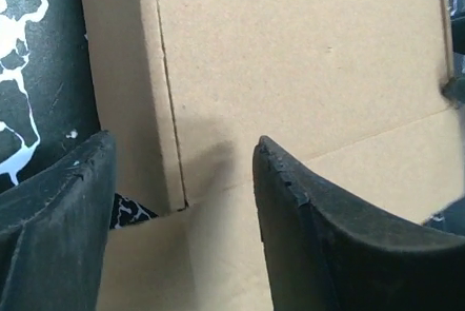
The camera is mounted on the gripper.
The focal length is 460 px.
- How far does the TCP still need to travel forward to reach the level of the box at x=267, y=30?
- ~4.2 centimeters.
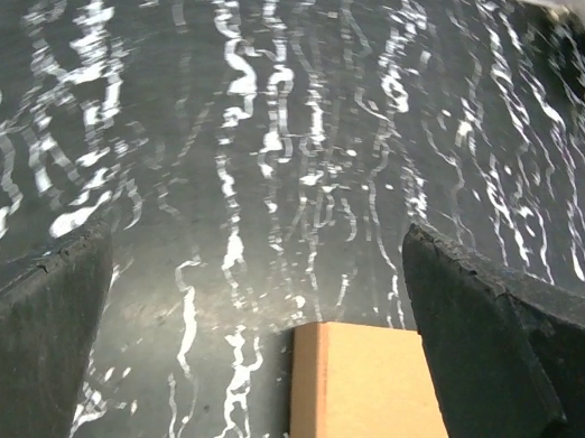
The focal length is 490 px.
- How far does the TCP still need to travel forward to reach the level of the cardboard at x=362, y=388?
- ~1.7 centimeters.
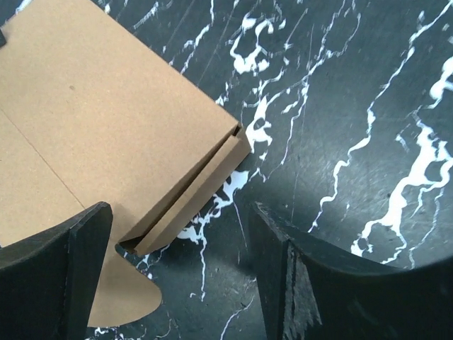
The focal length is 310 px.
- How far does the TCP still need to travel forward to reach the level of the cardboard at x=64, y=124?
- ~5.6 centimeters.
